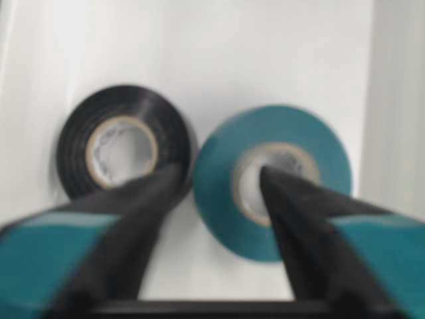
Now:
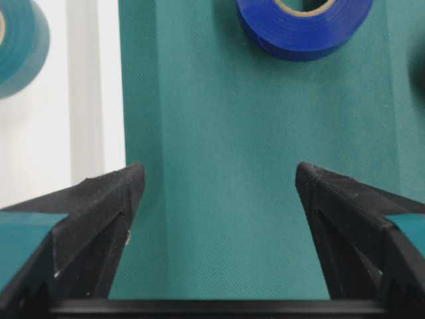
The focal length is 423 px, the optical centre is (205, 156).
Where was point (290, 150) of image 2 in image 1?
out of view
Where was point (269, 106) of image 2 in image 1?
out of view
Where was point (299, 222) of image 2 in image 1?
out of view
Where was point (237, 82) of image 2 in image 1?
out of view
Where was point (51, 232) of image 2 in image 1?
on the gripper
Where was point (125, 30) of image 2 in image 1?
out of view
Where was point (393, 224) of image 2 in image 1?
on the gripper
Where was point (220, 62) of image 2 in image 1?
out of view
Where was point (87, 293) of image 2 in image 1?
on the gripper
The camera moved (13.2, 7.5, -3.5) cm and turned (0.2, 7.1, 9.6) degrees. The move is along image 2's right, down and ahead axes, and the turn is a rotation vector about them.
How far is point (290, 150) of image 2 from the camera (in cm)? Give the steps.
Same point in image 1: out of view, so can't triangulate
Depth by eye ≈ 23.5 cm
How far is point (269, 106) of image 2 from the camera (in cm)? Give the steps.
Same point in image 1: out of view, so can't triangulate
Depth by eye ≈ 23.8 cm
